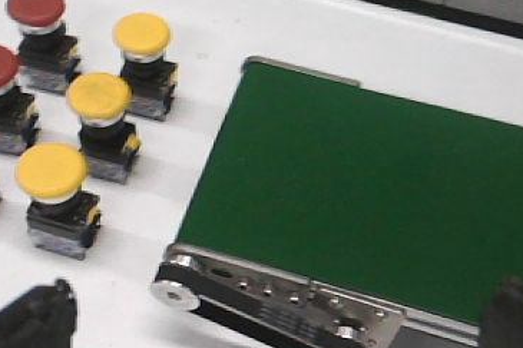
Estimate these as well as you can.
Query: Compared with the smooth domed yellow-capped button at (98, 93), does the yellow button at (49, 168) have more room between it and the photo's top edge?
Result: yes
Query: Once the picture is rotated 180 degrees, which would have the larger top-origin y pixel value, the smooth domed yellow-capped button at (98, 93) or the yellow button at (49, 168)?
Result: the smooth domed yellow-capped button
